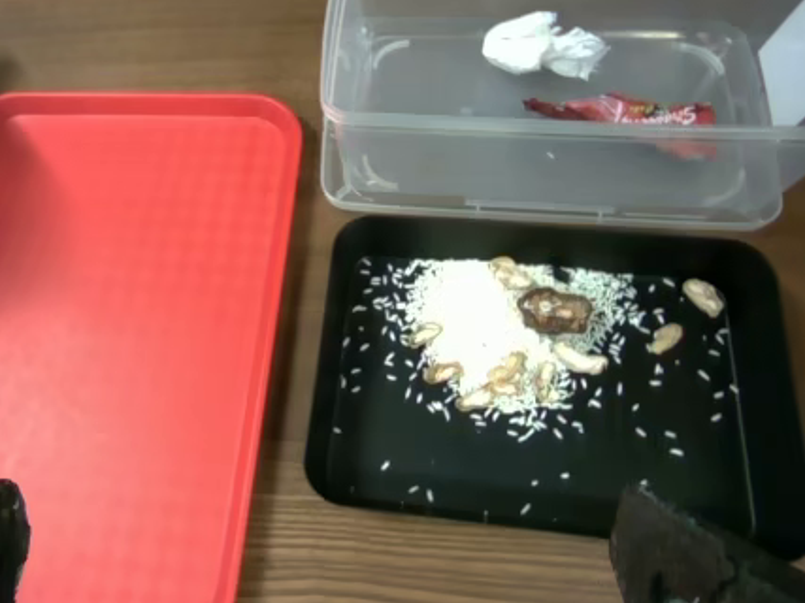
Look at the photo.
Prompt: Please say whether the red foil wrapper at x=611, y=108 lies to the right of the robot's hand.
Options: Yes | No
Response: Yes

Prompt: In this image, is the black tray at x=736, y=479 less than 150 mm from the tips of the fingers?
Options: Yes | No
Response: No

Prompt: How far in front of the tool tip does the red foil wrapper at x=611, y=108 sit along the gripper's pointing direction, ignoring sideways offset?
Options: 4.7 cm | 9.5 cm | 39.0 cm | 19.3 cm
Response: 39.0 cm

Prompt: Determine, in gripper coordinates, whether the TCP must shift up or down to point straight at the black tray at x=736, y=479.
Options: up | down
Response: down

